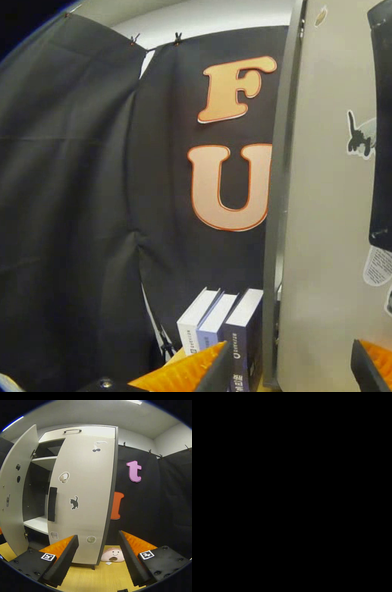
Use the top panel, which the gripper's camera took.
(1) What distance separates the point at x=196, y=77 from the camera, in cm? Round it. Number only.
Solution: 92
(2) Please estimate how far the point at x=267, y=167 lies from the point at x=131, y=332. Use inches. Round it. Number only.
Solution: 36
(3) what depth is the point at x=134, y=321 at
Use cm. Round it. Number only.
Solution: 89
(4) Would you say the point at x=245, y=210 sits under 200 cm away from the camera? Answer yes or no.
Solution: yes
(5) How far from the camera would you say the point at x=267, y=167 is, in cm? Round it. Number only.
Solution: 74
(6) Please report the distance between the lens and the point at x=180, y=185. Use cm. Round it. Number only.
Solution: 91
